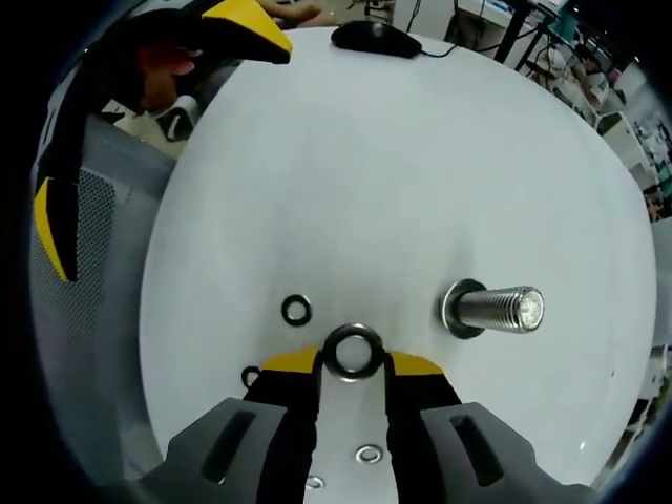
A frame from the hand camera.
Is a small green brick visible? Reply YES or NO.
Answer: NO
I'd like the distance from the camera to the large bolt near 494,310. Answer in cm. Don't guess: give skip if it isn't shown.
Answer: 7.7 centimeters
